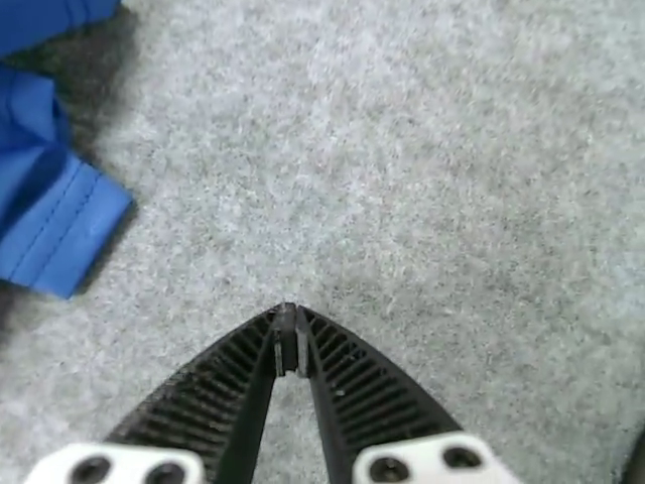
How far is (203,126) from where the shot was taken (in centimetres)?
14.8

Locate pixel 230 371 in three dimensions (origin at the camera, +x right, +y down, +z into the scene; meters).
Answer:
(-0.018, 0.029, 0.100)

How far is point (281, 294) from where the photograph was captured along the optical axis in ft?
0.484

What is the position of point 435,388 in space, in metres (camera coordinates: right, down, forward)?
(0.041, 0.050, 0.151)

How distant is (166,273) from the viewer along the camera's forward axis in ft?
0.475

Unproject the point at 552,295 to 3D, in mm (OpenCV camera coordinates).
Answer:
(81, 20, 156)

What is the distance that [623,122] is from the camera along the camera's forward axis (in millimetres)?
161

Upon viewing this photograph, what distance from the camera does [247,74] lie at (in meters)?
0.150

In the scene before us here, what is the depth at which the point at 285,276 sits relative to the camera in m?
0.148

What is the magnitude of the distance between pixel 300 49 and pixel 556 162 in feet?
0.312

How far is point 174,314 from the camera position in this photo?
14.4 cm

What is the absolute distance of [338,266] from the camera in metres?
0.150

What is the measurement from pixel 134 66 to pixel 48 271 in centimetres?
6.9

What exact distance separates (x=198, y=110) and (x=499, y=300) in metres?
0.117

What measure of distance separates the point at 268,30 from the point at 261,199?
0.056 metres

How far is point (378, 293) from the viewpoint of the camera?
0.493ft

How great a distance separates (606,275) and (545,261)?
22 millimetres
